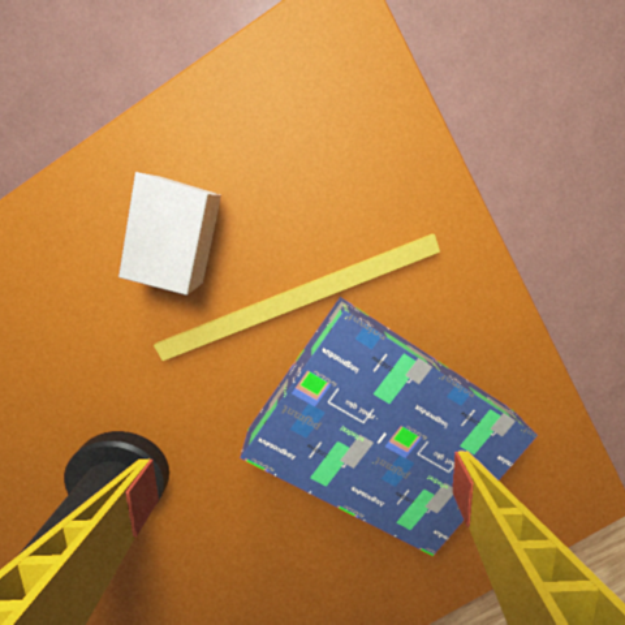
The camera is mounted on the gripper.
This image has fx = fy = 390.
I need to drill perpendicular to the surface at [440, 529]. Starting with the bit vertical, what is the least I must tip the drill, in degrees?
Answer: Approx. 0°
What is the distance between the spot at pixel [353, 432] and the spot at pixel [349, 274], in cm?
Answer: Approx. 14.1 cm
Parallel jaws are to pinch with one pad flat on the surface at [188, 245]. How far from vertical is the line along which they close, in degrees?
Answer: Approx. 1°
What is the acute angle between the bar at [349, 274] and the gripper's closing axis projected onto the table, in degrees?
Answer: Approx. 20°
